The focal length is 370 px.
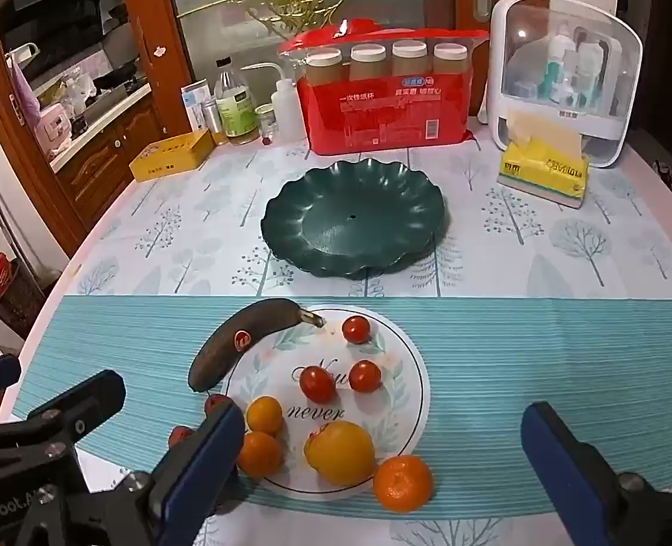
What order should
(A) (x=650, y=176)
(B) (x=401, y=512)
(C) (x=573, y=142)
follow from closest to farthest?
(B) (x=401, y=512) < (C) (x=573, y=142) < (A) (x=650, y=176)

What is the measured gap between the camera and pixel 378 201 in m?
0.499

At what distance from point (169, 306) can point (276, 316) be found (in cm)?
17.2

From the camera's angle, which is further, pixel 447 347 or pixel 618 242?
pixel 618 242

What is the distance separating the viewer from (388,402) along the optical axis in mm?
308

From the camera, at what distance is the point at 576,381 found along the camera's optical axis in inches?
11.02

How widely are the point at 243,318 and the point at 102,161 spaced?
1.539m

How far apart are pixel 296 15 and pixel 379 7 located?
172 millimetres

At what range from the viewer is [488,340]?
13.06 inches

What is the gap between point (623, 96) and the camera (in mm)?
403

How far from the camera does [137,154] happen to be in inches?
63.46

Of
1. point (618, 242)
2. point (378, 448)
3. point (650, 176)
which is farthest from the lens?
point (650, 176)

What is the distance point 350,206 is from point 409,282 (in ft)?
0.521

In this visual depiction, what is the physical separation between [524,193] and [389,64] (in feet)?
0.957

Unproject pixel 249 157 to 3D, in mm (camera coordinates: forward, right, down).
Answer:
(687, -176, -232)

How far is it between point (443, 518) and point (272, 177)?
0.559 meters

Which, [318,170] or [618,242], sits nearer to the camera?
[618,242]

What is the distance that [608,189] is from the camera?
469 mm

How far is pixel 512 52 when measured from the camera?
467 millimetres

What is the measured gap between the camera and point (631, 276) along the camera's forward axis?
34.8cm

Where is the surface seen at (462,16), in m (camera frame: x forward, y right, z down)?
(0.561, 0.229, -0.523)

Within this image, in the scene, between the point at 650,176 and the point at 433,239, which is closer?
the point at 433,239

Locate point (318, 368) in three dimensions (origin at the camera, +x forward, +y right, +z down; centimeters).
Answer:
(31.7, -1.7, 8.5)
